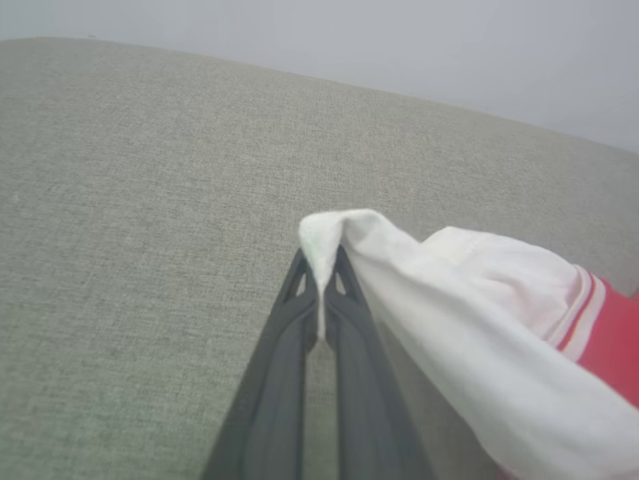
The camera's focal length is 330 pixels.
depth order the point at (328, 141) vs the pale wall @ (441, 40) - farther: pale wall @ (441, 40)
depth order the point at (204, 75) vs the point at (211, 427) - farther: point at (204, 75)
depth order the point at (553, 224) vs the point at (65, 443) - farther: point at (553, 224)
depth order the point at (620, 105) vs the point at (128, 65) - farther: point at (620, 105)
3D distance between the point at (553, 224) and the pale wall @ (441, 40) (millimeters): 365
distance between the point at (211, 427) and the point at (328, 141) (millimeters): 199
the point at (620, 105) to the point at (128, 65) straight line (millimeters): 721
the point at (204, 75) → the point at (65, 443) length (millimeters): 295
